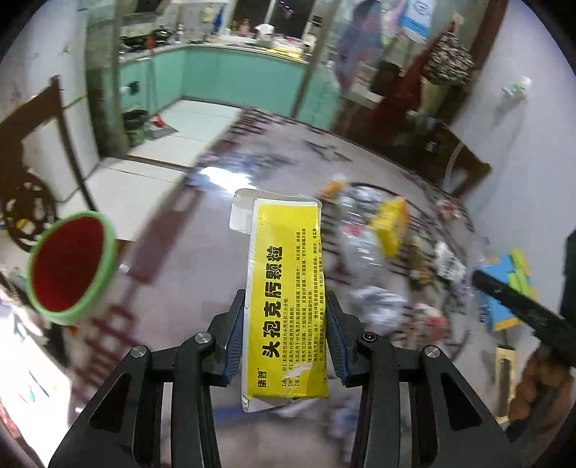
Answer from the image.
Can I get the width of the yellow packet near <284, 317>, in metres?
0.037
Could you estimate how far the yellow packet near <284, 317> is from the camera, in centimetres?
9.6
